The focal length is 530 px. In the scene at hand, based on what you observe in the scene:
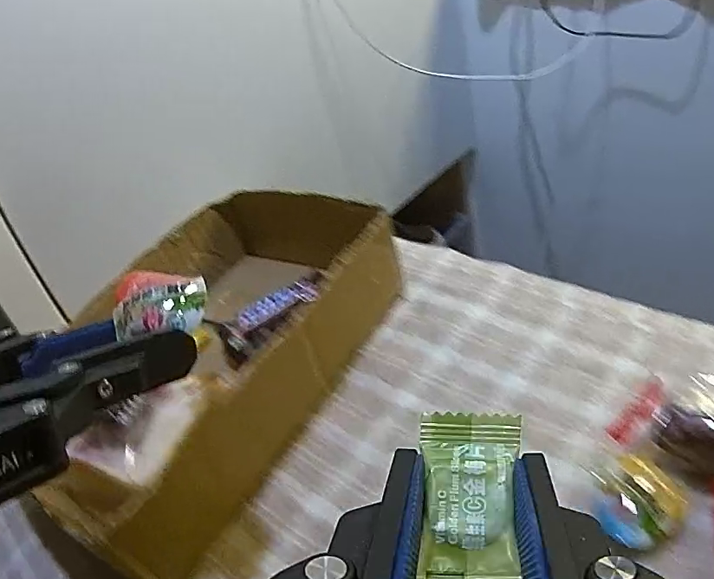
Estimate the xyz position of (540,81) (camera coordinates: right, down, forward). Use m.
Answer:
(0.242, -0.295, 0.672)

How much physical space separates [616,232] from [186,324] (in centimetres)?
70.3

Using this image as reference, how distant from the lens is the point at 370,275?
0.321 metres

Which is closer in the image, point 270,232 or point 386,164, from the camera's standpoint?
point 270,232

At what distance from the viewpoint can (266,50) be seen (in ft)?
1.598

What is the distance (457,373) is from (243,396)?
122 mm

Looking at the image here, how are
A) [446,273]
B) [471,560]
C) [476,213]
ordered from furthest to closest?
[476,213] → [446,273] → [471,560]

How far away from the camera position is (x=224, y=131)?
1.589ft

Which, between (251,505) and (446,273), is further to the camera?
(446,273)

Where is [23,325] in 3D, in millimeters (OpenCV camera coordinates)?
(-271, 22, 367)

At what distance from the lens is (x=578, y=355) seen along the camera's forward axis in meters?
0.281

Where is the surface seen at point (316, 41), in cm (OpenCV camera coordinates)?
(-5.2, -26.5, 53.0)

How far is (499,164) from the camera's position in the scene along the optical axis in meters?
0.805

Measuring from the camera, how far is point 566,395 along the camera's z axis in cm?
26.2

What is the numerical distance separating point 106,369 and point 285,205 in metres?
0.258

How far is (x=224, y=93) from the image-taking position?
47.1 cm

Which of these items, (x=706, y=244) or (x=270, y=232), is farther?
(x=706, y=244)

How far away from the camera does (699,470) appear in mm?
194

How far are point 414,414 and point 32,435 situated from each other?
0.683 feet

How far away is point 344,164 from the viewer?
0.618 m

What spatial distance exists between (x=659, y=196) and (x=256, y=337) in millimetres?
587

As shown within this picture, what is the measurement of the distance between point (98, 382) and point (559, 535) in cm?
13.1

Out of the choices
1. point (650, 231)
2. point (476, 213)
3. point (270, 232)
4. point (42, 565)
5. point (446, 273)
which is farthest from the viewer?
point (476, 213)
